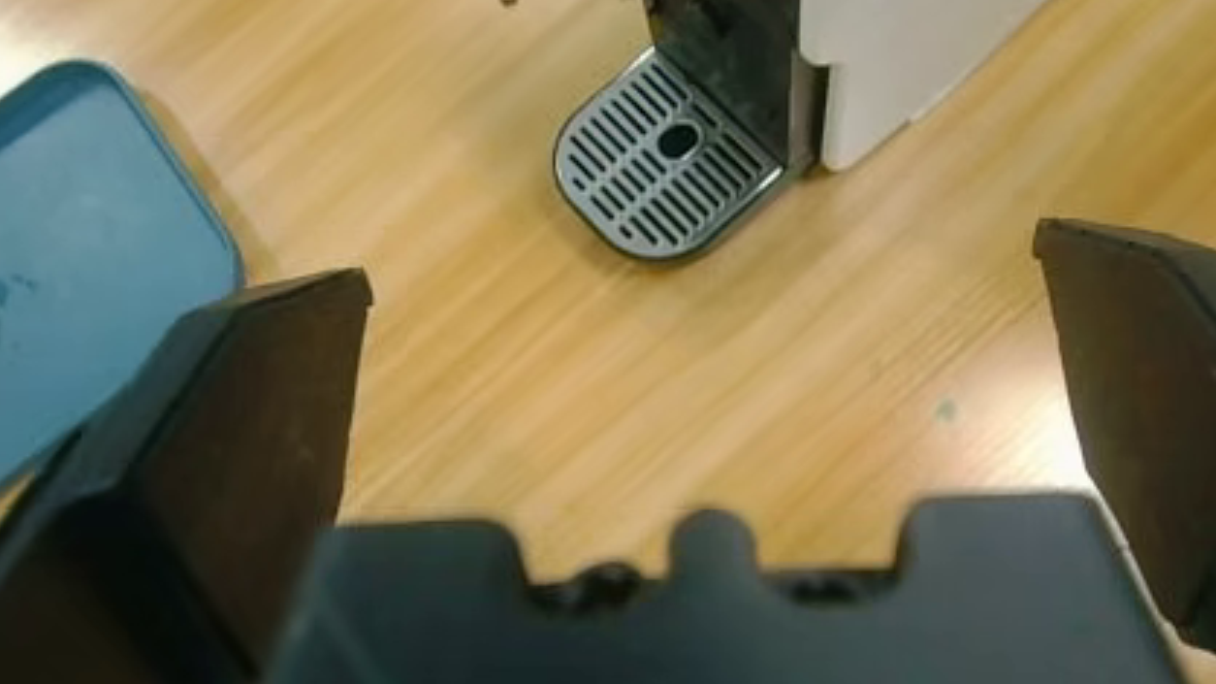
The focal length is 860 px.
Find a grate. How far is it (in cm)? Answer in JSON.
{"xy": [658, 167], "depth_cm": 36.6}
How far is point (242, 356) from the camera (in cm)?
9.2
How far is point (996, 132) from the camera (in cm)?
38.3
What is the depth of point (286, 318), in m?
0.100
